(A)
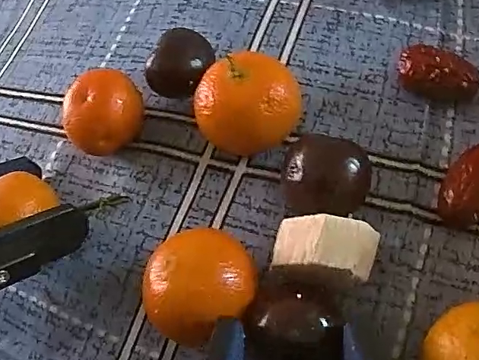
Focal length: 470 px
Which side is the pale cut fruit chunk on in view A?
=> right
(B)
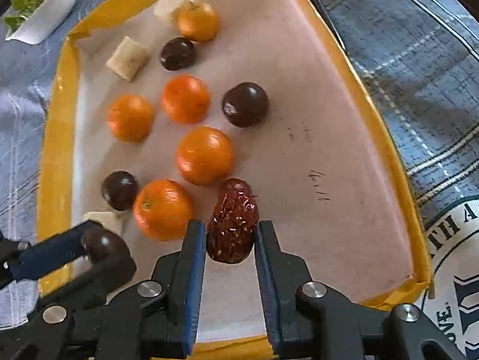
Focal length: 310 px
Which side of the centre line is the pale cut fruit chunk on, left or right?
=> left
